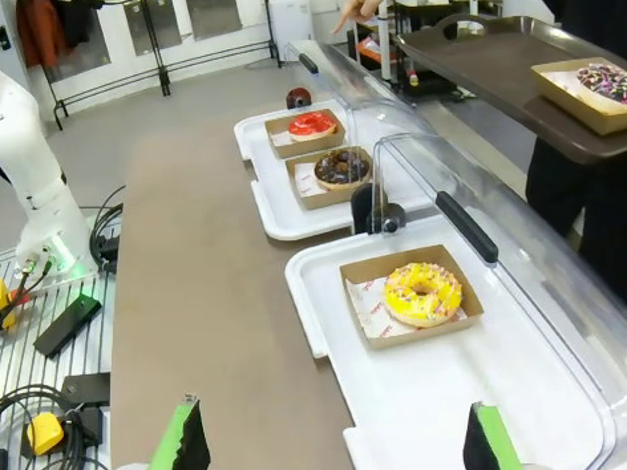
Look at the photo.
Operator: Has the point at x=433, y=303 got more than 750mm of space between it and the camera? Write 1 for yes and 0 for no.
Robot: 0
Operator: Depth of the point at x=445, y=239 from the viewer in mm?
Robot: 658mm.
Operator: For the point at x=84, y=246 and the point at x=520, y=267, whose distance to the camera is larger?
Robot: The point at x=84, y=246.
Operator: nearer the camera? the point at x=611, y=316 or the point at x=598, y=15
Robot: The point at x=611, y=316.
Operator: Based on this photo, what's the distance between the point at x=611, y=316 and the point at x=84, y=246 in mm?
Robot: 986mm.
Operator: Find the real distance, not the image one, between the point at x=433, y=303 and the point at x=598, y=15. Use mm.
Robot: 496mm.
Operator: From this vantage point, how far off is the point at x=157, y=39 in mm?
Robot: 3747mm.
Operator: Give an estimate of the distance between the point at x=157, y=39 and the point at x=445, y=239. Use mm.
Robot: 3831mm.
